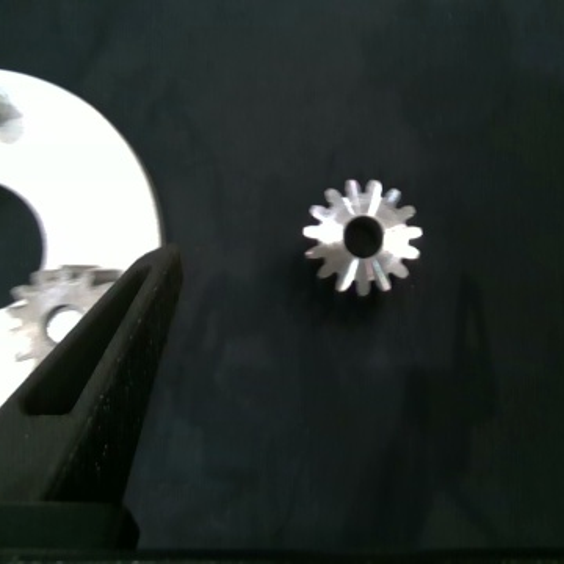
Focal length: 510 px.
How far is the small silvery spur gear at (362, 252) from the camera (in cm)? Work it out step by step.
Actual size ≈ 3.7 cm
Edges: (362, 193), (362, 295)
Size in pixels = 295 − 193 = 102 px
Depth = focal length × actual size ÷ size in pixels = 510 × 3.7 ÷ 102 = 18.5 cm
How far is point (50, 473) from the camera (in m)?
0.067
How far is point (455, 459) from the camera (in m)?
0.212
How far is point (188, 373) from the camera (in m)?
0.208
